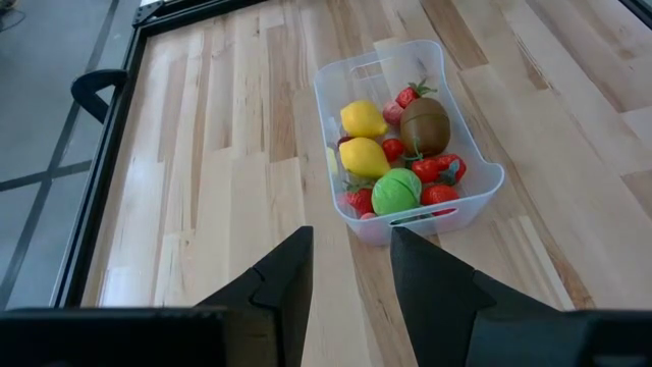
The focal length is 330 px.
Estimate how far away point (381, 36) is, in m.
0.48
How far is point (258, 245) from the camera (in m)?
0.36
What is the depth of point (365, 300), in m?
0.31
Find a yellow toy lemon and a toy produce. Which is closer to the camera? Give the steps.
Yellow toy lemon: at (363, 122), depth ≈ 36.1 cm
Toy produce: at (438, 194), depth ≈ 30.3 cm
Compare the depths: 30.3 < 36.1
Closer: toy produce
